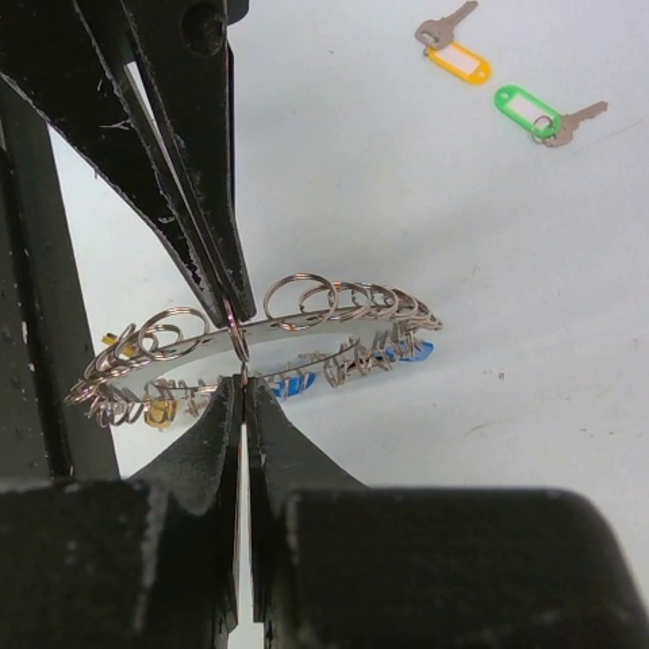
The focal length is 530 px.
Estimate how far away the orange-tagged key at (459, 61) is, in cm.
37.9
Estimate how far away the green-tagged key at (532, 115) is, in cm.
36.3
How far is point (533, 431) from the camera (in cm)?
32.2
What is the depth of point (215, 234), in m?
0.132
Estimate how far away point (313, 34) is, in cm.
38.9
